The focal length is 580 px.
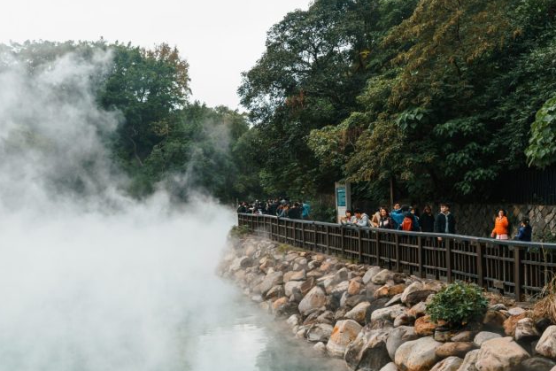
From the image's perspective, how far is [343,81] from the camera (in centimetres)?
2004

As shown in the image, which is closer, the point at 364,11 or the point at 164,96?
the point at 364,11

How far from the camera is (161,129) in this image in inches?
1465

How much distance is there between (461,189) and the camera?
15.0m

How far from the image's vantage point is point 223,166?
35913mm

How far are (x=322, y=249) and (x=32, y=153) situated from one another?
825 inches

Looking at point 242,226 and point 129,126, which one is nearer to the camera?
point 242,226

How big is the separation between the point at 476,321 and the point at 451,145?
782 cm

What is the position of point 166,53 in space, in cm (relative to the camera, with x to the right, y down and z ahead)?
(-862, -1010, 4578)

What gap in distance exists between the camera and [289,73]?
20.8 meters

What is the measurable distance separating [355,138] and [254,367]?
8362mm

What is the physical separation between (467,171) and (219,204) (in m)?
23.5

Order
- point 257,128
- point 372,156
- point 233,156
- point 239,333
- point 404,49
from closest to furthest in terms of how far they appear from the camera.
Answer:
point 239,333 → point 372,156 → point 404,49 → point 257,128 → point 233,156

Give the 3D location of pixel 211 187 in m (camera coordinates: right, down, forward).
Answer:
(-4.09, 0.13, 35.81)

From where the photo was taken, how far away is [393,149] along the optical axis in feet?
48.1

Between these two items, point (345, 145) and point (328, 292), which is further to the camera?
point (345, 145)

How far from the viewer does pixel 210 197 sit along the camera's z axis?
36.1m

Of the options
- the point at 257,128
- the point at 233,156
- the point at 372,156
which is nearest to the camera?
the point at 372,156

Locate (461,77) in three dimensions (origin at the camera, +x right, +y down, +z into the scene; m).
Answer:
(4.66, -2.72, 15.08)

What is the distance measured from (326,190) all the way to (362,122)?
24.2 feet

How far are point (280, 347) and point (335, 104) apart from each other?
36.2ft

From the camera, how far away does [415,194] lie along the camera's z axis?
58.2 feet

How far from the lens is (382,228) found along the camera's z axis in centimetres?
1232
